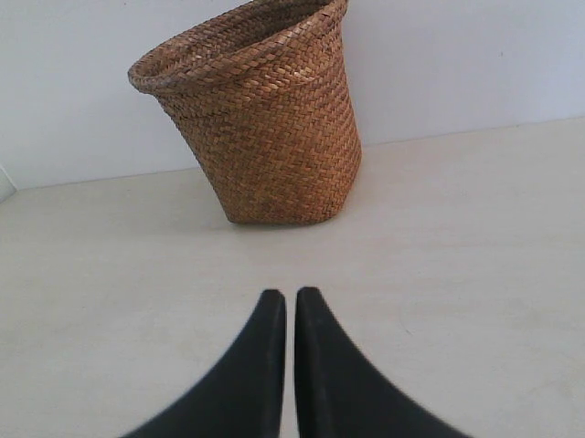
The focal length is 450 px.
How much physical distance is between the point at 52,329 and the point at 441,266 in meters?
0.46

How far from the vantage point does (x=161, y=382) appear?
0.42 metres

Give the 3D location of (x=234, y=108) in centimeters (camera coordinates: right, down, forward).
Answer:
(-5.7, -9.4, 45.4)

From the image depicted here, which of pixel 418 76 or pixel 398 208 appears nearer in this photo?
pixel 398 208

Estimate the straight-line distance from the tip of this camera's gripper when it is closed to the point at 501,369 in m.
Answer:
0.27

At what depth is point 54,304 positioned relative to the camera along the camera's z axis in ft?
1.97

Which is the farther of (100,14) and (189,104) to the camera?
(100,14)

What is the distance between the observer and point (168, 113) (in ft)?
1.67

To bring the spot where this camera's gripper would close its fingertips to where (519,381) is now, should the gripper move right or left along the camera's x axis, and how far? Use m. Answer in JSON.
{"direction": "right", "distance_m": 0.159}

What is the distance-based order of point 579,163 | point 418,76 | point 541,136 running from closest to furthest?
point 579,163
point 541,136
point 418,76

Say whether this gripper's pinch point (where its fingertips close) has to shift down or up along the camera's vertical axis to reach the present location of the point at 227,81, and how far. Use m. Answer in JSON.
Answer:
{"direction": "up", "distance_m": 0.145}

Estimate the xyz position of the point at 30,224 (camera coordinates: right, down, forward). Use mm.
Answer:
(-499, 44, 871)

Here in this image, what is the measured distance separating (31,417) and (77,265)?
26.8 centimetres

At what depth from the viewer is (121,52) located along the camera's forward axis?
736mm

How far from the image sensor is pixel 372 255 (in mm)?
477

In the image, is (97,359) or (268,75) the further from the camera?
(97,359)

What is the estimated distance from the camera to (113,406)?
41.7cm

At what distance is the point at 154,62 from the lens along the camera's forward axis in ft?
1.92

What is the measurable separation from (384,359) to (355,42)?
413mm

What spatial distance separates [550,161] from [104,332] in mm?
541

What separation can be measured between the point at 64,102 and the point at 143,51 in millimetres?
224

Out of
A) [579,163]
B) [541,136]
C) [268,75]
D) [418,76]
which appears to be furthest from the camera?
[418,76]

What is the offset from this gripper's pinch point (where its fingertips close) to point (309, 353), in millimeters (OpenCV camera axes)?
(4, -3, -36)

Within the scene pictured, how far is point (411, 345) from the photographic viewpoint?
369 mm

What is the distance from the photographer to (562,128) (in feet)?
1.85

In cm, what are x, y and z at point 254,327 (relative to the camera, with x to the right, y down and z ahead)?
(-0.8, 2.6, 9.3)

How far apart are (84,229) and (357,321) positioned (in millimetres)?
552
